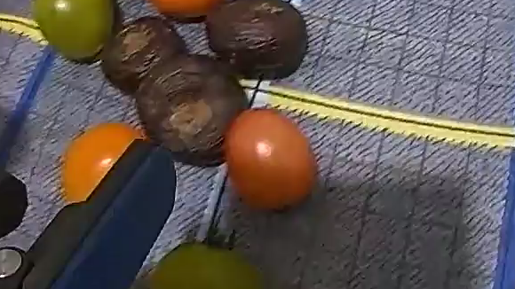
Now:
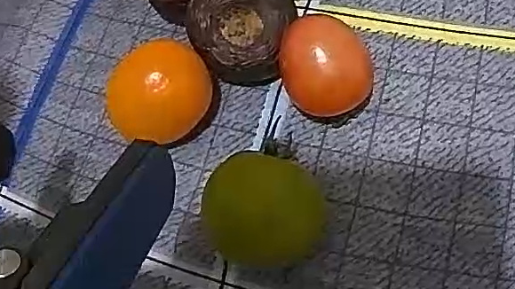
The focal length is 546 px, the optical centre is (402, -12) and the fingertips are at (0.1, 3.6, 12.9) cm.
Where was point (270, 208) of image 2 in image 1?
out of view
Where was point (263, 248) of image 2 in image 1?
out of view
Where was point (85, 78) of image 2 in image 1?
[44, 145]
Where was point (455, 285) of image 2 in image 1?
out of view
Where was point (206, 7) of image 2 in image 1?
[155, 94]
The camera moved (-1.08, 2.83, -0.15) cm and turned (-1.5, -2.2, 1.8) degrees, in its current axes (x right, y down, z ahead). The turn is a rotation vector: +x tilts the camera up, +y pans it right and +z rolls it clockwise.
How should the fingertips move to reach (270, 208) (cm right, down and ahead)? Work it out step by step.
Same point in image 1: out of view, so can't triangulate
Depth by eye ≈ 13.9 cm
Right of the camera ≈ -3.7 cm
Down from the camera ≈ 6.1 cm
Offset = (right, down, depth) − fingertips = (-3.7, 6.1, 13.9) − (0.1, 3.6, 12.9) = (-3.8, 2.5, 1.0) cm
Between the fingers? no
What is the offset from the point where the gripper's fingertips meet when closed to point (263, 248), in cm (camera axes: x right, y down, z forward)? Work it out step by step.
Same point in image 1: out of view, so can't triangulate
Depth by eye ≈ 13.6 cm
Right of the camera ≈ -3.9 cm
Down from the camera ≈ 7.3 cm
Offset = (right, down, depth) − fingertips = (-3.9, 7.3, 13.6) − (0.1, 3.6, 12.9) = (-4.0, 3.7, 0.7) cm
Between the fingers? no
